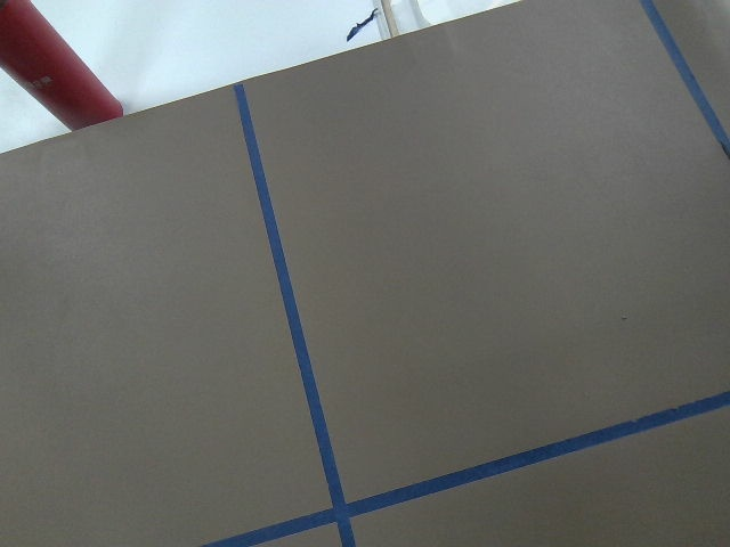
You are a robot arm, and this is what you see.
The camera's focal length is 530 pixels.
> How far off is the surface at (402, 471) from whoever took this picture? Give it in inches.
Close to 16.0 inches.
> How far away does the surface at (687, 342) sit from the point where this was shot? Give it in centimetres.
41.6 centimetres from the camera.
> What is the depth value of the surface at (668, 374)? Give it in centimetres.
41.0 centimetres.
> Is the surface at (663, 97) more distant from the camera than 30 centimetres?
Yes.
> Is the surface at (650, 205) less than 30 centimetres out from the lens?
No.
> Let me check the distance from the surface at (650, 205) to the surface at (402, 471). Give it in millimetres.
302 millimetres
